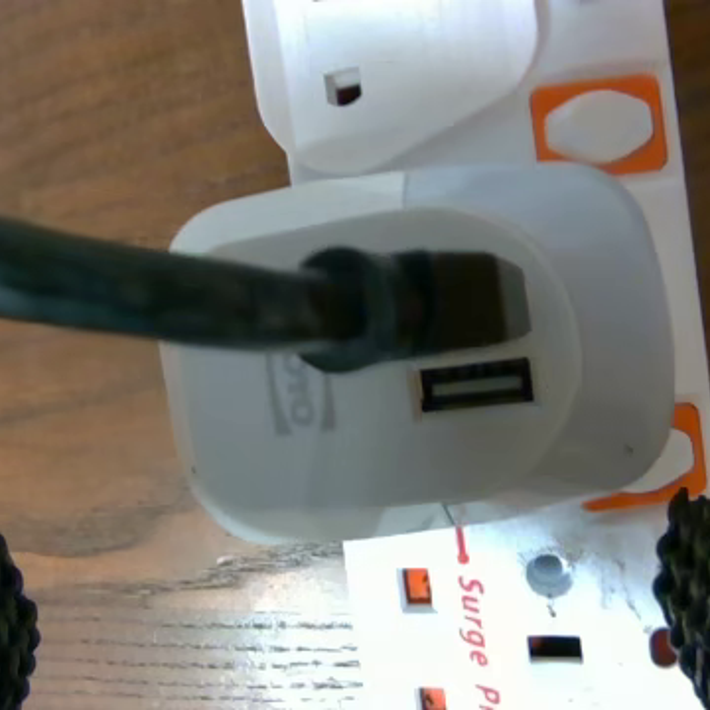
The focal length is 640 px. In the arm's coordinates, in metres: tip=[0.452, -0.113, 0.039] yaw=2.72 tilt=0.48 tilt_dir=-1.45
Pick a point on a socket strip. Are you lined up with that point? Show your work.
Socket strip: pixel (509, 620)
Where the gripper would land: (354, 539)
Error right in the image ≈ 0.028 m
Error up in the image ≈ -0.011 m
Image right, in the arm's axes = (cos(yaw), sin(yaw)) = (cos(2.72), sin(2.72)) = (-0.912, 0.409)
Image up, in the arm's axes = (-sin(yaw), cos(yaw)) = (-0.409, -0.912)
Move = error right · image right + error up · image up = 0.028 · (-0.912, 0.409) + (-0.011) · (-0.409, -0.912) = (-0.021, 0.021) m
Target = tip + move = (0.452, -0.113) + (-0.021, 0.021) = (0.431, -0.092) m
Distance to move = √((-0.021)² + 0.021²) = 0.030 m
Lined up (within 0.02 m)? 0.030 ≥ 0.02, so no
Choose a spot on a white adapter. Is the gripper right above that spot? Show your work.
White adapter: pixel (330, 456)
Where the gripper would land: (354, 539)
Error right in the image ≈ 0.004 m
Error up in the image ≈ 0.022 m
Image right, in the arm's axes = (cos(yaw), sin(yaw)) = (cos(2.72), sin(2.72)) = (-0.912, 0.409)
Image up, in the arm's axes = (-sin(yaw), cos(yaw)) = (-0.409, -0.912)
Move = error right · image right + error up · image up = 0.004 · (-0.912, 0.409) + 0.022 · (-0.409, -0.912) = (-0.013, -0.018) m
Target = tip + move = (0.452, -0.113) + (-0.013, -0.018) = (0.439, -0.131) m
Distance to move = √((-0.013)² + (-0.018)²) = 0.022 m
Lined up (within 0.02 m)? 0.022 ≥ 0.02, so no
